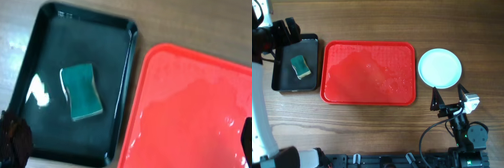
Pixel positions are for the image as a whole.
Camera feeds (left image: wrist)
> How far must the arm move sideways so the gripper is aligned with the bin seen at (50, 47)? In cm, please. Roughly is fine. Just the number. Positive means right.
-16
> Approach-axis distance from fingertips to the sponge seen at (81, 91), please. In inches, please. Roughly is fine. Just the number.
9
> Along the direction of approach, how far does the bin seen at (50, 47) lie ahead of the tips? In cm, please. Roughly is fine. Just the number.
30
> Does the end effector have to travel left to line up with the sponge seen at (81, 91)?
yes
